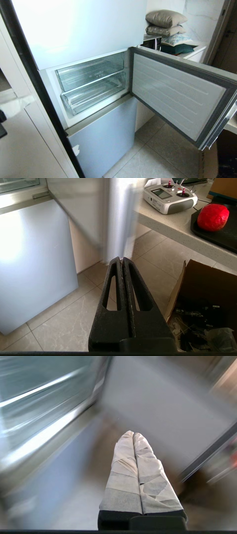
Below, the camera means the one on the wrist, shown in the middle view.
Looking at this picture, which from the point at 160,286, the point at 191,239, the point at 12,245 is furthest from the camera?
the point at 160,286

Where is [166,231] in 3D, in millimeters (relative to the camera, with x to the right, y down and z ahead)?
(161, -120, 559)

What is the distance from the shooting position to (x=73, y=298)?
1.271 m

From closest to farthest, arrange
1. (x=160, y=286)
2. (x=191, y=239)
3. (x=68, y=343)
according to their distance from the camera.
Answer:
(x=191, y=239) → (x=68, y=343) → (x=160, y=286)

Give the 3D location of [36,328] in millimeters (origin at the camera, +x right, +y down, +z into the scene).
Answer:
(-581, 432, 1084)

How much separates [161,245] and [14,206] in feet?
4.982

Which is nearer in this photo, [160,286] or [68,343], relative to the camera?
[68,343]

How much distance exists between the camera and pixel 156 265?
163.9 centimetres

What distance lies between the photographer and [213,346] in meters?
1.030

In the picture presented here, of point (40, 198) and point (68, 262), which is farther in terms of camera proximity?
point (68, 262)

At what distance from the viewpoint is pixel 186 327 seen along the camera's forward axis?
1.180 meters

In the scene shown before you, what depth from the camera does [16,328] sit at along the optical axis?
41.67 inches

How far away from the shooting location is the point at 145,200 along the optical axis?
0.655m

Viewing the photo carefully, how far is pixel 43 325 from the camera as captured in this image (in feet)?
3.617

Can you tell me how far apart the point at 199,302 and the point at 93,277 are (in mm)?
897

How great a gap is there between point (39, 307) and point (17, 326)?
0.183 metres

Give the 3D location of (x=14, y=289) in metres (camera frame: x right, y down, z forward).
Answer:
(-0.597, 0.131, 0.872)

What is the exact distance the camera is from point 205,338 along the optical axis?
1097 millimetres

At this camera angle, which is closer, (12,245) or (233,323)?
(12,245)

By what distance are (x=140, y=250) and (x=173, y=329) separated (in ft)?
2.901

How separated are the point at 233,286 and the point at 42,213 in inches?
50.09

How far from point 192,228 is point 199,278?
2.573 ft

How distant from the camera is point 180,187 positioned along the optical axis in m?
0.641
